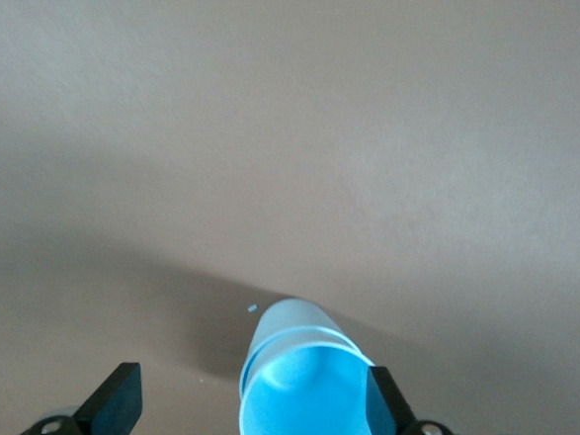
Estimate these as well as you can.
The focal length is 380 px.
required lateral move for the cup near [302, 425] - Right.
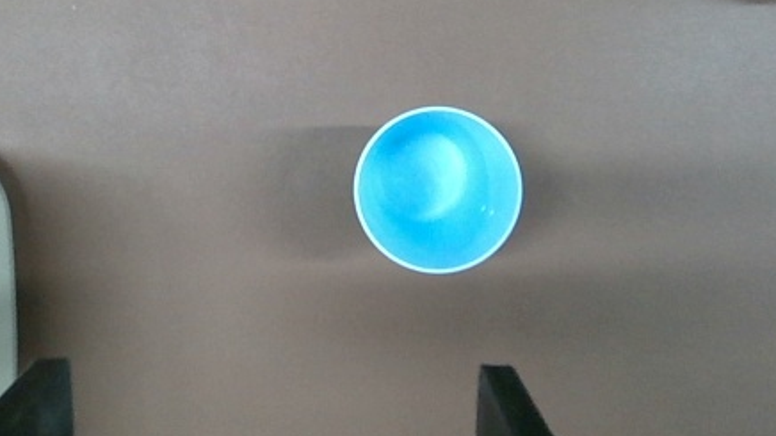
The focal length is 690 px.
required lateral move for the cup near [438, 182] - Right.
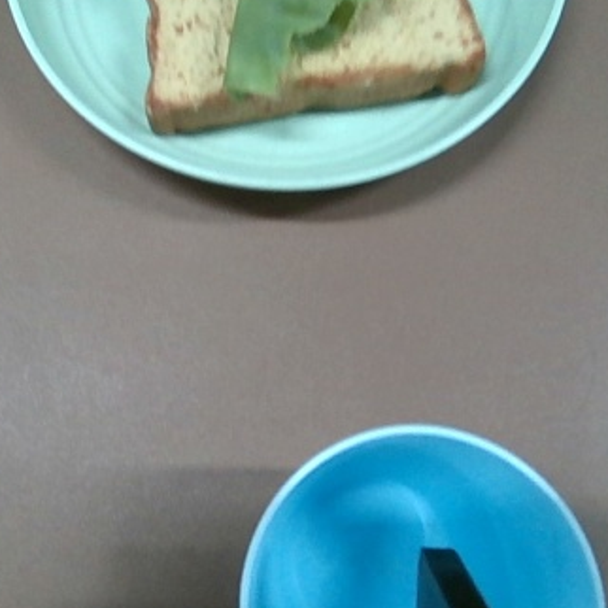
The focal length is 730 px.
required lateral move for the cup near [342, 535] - Right.
